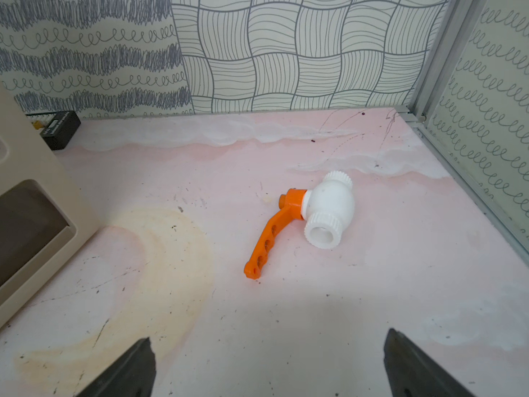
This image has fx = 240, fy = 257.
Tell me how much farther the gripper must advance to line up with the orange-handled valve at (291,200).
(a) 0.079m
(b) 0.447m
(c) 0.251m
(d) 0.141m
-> d
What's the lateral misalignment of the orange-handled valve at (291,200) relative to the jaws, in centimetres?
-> right 2.0cm
